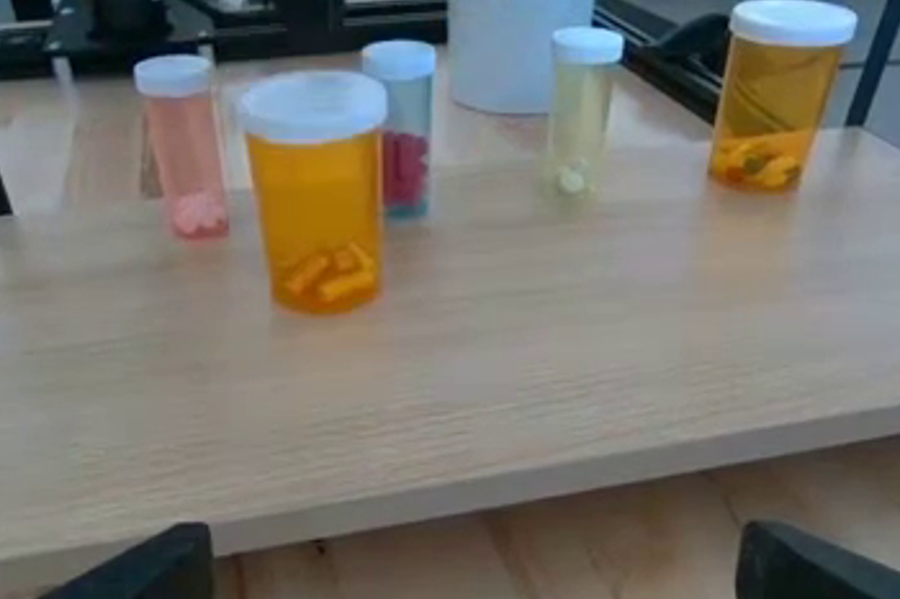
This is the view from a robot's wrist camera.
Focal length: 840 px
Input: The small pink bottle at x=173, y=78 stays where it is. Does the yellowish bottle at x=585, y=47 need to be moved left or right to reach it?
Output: left
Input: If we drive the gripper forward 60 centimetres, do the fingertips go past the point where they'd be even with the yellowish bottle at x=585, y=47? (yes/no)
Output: yes
